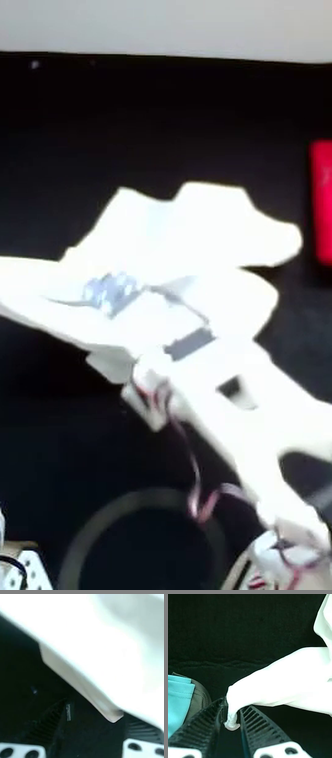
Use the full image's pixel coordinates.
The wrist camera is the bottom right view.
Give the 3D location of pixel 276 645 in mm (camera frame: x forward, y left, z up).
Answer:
(233, -37, 43)

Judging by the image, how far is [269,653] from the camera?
0.233 meters

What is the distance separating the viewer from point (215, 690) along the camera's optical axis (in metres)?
0.236

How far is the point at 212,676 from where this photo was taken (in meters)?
0.237

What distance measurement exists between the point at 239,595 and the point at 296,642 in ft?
0.352

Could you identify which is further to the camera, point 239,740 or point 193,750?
point 239,740

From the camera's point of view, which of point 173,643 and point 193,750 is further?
point 173,643

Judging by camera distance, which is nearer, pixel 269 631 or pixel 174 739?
pixel 174 739

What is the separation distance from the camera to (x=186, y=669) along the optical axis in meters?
0.240

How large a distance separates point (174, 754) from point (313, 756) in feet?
0.671

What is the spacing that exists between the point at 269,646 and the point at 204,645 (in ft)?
0.312

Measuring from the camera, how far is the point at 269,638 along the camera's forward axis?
23.4 cm

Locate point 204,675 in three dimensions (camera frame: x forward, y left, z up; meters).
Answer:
(0.238, 0.066, 0.001)

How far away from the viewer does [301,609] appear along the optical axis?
0.234m

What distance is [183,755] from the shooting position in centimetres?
6.9

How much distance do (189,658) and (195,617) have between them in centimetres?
6.2

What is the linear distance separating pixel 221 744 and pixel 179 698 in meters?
0.088

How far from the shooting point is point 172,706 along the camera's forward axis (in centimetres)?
20.7

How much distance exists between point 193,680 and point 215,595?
129 millimetres

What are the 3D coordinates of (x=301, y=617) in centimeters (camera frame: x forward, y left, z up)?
(23.3, -7.2, 8.1)

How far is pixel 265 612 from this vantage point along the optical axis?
237 millimetres
